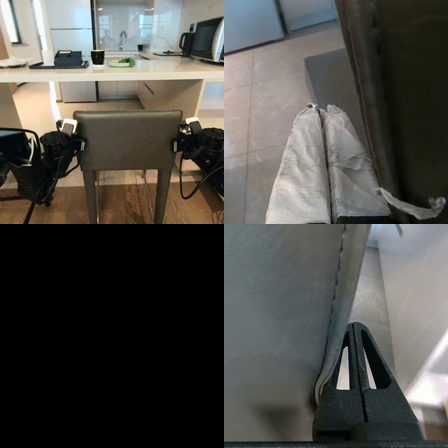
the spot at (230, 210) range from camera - 3.3 feet
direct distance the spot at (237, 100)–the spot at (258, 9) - 2.4 feet
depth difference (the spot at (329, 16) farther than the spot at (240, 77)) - 1.4 feet
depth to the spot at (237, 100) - 5.3 feet
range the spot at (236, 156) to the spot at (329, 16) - 4.5 feet
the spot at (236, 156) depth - 4.0 feet
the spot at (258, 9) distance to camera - 6.7 feet
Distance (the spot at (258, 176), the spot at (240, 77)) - 2.9 feet
